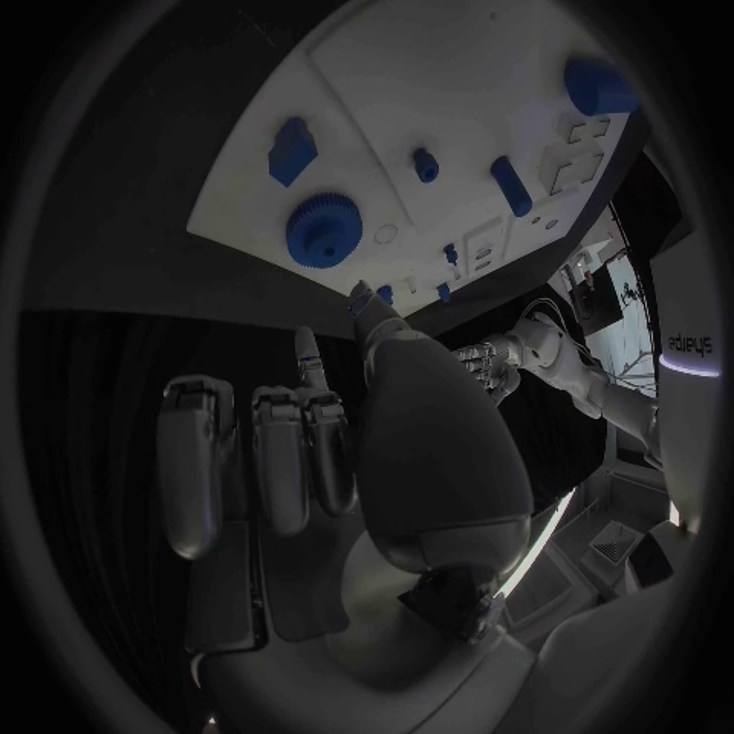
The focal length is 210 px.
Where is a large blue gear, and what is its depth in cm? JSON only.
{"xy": [328, 228], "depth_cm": 13.3}
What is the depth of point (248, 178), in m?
0.091
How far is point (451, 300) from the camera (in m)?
0.421
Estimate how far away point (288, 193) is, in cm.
11.2
